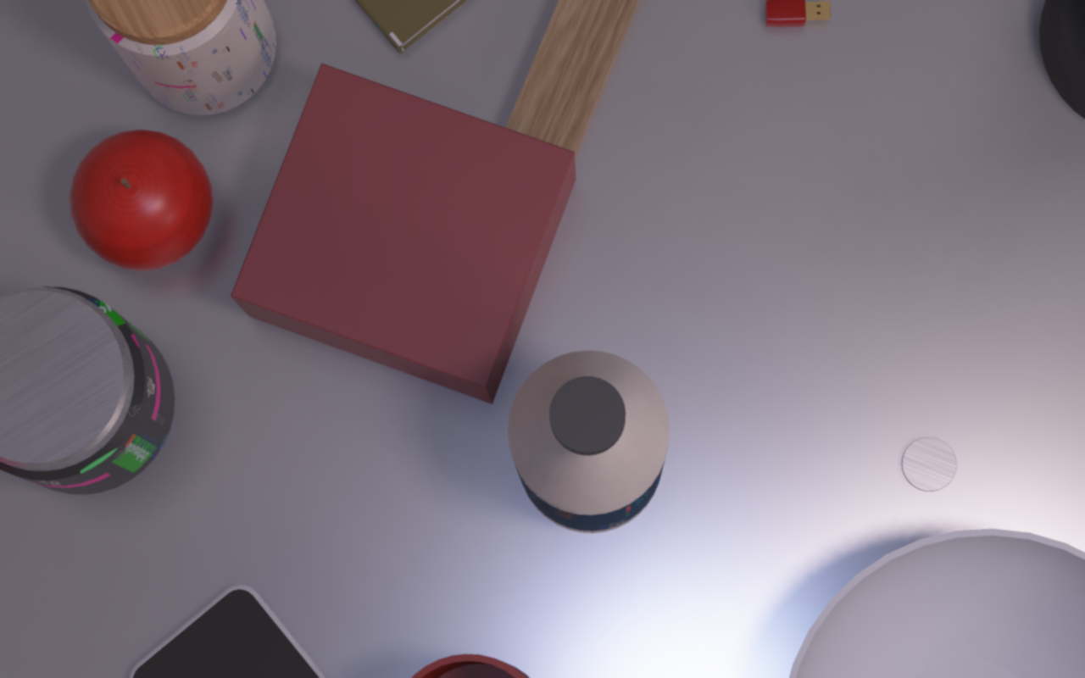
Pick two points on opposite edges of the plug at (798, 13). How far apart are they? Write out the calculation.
Physical span ≈ 3.1 cm
Opposite edges: (765, 13), (830, 13)
Apparent span = 830 - 765 = 65 px
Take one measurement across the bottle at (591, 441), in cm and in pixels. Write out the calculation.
Physical span ≈ 6.6 cm
Opposite edges: (509, 422), (665, 459)
Apparent span = √((665 - 509)² + (459 - 422)²) = 160 px
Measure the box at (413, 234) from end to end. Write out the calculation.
Physical span ≈ 12.7 cm
Opposite edges: (274, 184), (537, 279)
Apparent span = √((537 - 274)² + (279 - 184)²) = 280 px
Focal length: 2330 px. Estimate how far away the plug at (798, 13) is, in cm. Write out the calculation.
Depth = focal length × physical span / apparent span = 2330 × 3.1 / 65 = 111.1 cm
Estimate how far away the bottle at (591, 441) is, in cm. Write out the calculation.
Depth = focal length × physical span / apparent span = 2330 × 6.6 / 160 = 96.1 cm
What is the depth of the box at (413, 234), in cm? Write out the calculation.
Depth = focal length × physical span / apparent span = 2330 × 12.7 / 280 = 105.7 cm
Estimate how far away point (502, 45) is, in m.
1.122
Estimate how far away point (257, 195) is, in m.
1.113
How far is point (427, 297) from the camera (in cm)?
104.5
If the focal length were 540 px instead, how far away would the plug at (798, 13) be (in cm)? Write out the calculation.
Depth = focal length × physical span / apparent span = 540 × 3.1 / 65 = 25.8 cm
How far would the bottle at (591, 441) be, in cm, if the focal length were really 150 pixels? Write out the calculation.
Depth = focal length × physical span / apparent span = 150 × 6.6 / 160 = 6.2 cm
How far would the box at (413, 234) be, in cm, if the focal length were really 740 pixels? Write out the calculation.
Depth = focal length × physical span / apparent span = 740 × 12.7 / 280 = 33.6 cm
